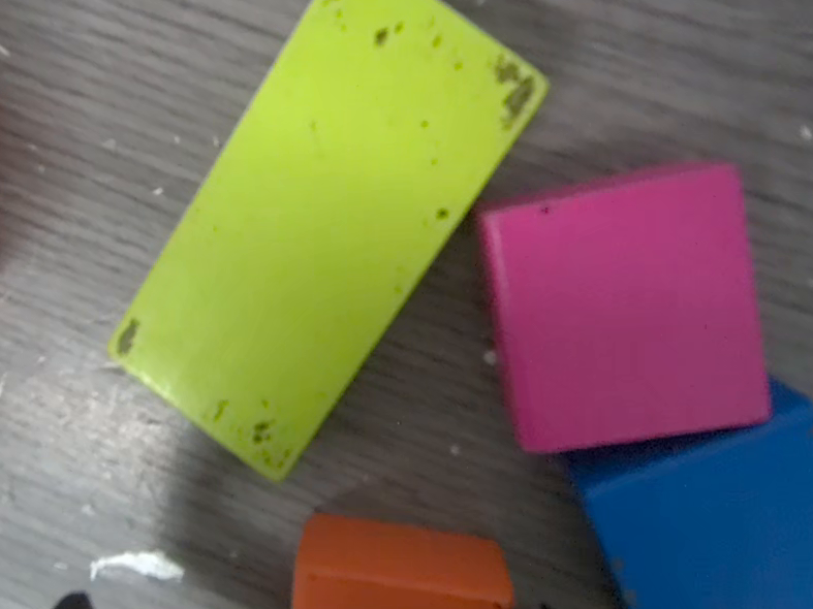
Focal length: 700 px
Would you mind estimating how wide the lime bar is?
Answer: 1.2 inches.
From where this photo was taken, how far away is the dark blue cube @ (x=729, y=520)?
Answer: 3.3 inches.
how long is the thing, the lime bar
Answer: 2.4 inches.
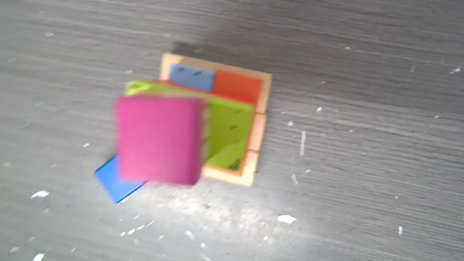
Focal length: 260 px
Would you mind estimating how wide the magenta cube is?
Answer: 1.2 inches.
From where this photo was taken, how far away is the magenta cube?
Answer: 3.7 inches.
